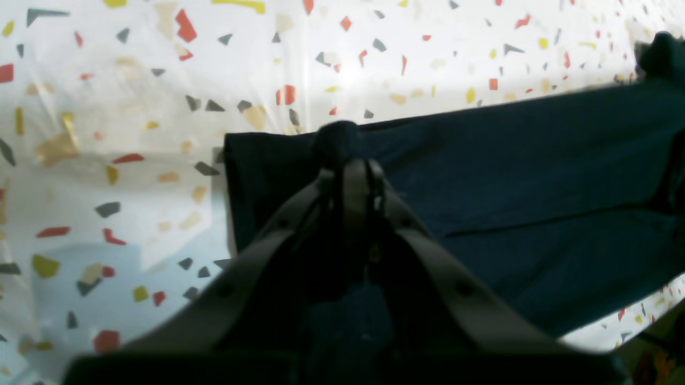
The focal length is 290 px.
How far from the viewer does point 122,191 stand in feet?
0.504

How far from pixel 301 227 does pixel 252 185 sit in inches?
3.55

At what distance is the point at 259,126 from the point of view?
175 millimetres

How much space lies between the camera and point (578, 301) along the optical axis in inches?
9.90

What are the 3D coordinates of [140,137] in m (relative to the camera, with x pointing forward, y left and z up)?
(0.155, 0.111, 0.031)

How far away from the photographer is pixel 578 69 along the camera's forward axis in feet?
0.868

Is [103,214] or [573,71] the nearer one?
[103,214]

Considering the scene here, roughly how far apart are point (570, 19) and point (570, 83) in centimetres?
5.6

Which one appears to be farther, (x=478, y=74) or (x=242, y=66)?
(x=478, y=74)

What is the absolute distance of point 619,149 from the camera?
26.0 centimetres

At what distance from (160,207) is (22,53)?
0.309 ft

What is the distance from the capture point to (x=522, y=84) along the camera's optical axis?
245mm

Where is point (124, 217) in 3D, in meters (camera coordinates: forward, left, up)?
(0.155, 0.120, -0.012)

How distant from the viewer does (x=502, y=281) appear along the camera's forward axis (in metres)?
0.227

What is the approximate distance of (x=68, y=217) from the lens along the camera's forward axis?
0.146 m

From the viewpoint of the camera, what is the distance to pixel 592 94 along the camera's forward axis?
0.843 feet

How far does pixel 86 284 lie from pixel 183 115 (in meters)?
0.103

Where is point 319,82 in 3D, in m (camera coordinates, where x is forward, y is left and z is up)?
(0.185, 0.018, 0.072)

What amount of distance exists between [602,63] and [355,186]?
12.61 inches

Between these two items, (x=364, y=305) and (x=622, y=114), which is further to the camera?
(x=622, y=114)

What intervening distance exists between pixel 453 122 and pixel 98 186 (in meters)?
0.217
